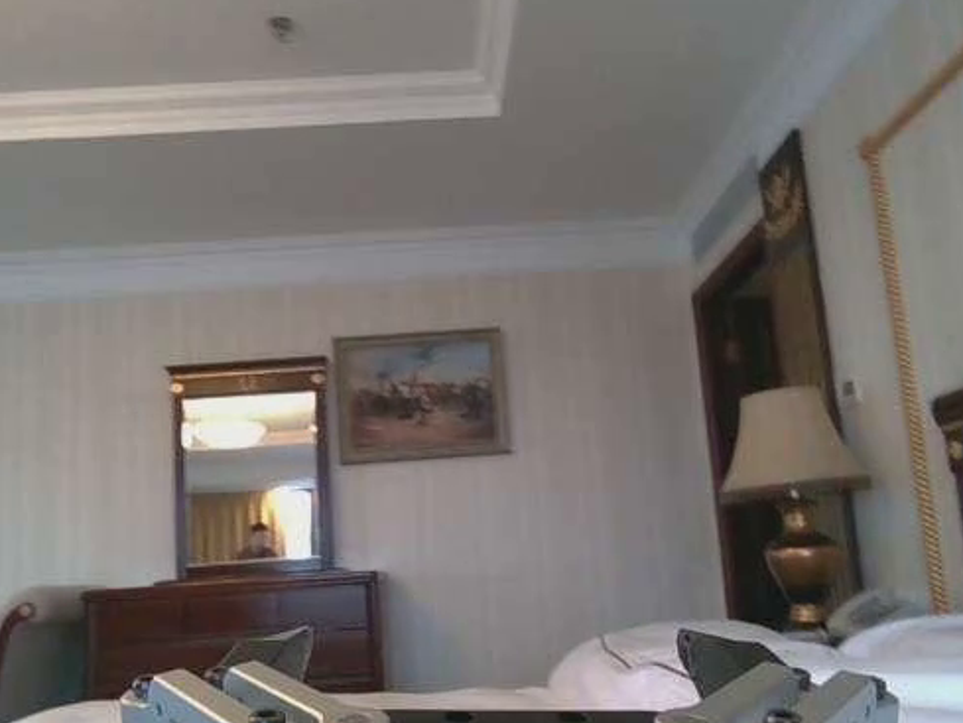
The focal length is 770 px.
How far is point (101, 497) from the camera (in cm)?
332.0
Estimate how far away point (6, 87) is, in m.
2.509
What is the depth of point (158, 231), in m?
3.322
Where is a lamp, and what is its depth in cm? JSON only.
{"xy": [790, 460], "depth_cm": 211.9}
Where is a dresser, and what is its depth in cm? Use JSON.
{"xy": [146, 629], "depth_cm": 284.5}
